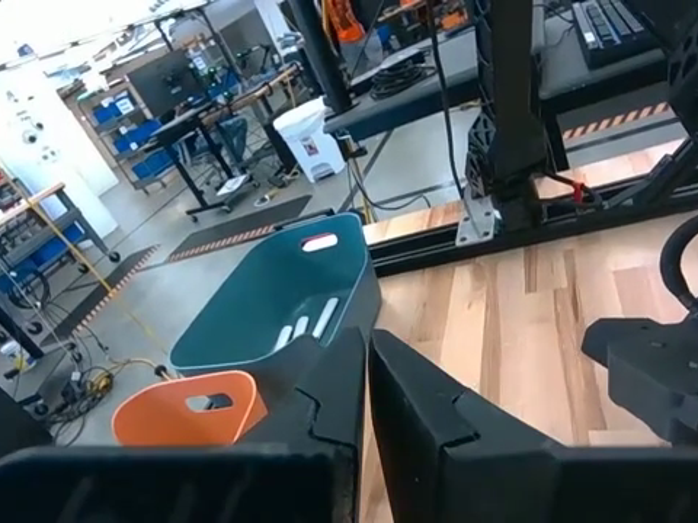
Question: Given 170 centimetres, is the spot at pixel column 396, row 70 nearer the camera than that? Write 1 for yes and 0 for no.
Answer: 1

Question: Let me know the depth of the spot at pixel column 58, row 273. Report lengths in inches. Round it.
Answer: That's 178 inches.

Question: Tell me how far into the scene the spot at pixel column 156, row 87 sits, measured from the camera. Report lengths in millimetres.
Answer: Around 4091 millimetres.

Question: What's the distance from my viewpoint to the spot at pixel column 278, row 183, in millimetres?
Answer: About 4494 millimetres.

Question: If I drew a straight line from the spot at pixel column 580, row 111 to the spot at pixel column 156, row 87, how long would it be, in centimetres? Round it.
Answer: roughly 407 centimetres

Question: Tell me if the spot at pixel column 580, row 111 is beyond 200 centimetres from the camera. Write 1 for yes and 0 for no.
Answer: 0

